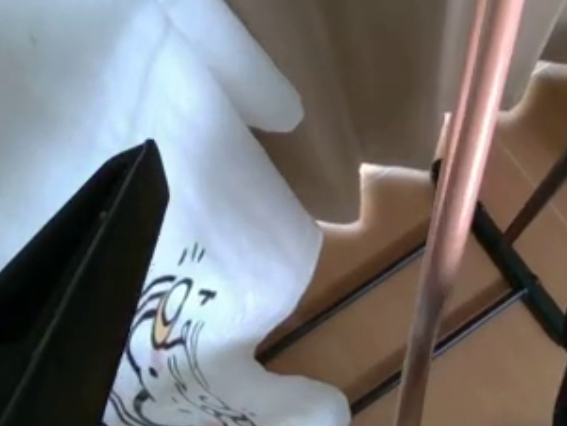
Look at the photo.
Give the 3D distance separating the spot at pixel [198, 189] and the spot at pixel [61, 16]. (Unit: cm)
About 17.6 cm apart.
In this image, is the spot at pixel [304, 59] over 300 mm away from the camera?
yes
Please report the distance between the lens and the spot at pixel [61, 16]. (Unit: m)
Approximately 0.255 m.
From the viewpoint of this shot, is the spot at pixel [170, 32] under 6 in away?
no
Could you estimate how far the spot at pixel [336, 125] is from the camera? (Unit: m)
It's 0.807 m away.
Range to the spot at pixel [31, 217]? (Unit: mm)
Roughly 250 mm.
